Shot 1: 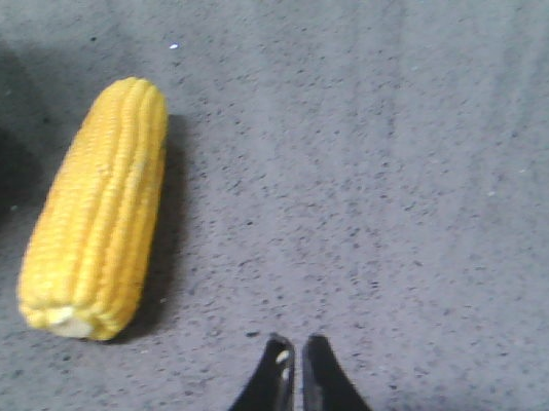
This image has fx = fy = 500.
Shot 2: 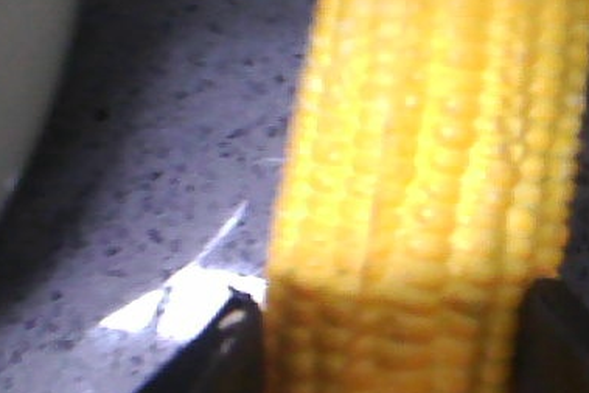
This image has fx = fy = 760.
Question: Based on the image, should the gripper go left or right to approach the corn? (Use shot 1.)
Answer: Left.

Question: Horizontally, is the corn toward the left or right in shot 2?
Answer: Right.

